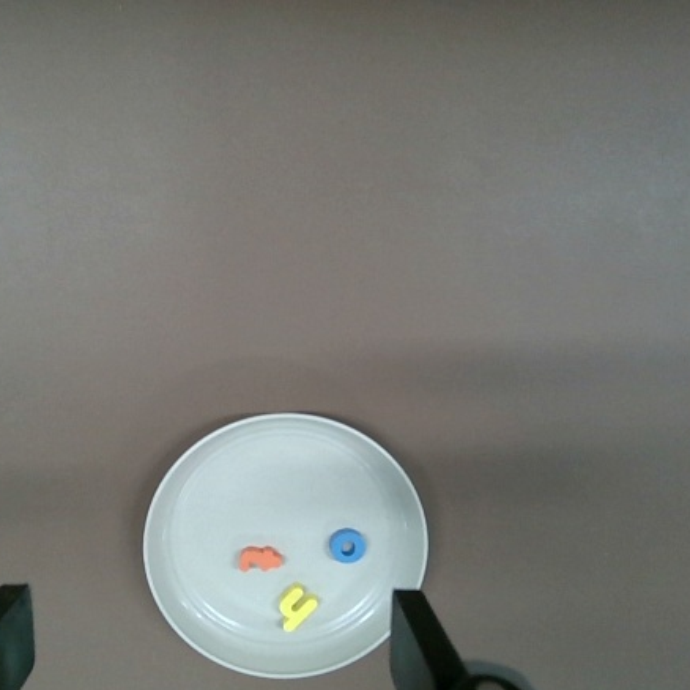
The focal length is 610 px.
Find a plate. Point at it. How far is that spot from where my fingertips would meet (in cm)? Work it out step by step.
Where the fingertips would meet: pixel (217, 602), depth ≈ 16.4 cm
Plate: pixel (248, 511), depth ≈ 44.0 cm
Forward = object depth − fingertip depth = 44.0 − 16.4 = 27.6 cm
Right of the fingertips ≈ 0.4 cm
Down from the fingertips ≈ 3.4 cm
Straight-line distance = √(forward² + right² + down²) = √(27.6² + 0.4² + 3.4²) = 27.8 cm
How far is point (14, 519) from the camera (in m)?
0.449
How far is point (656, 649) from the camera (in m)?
0.460
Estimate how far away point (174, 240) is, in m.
0.412
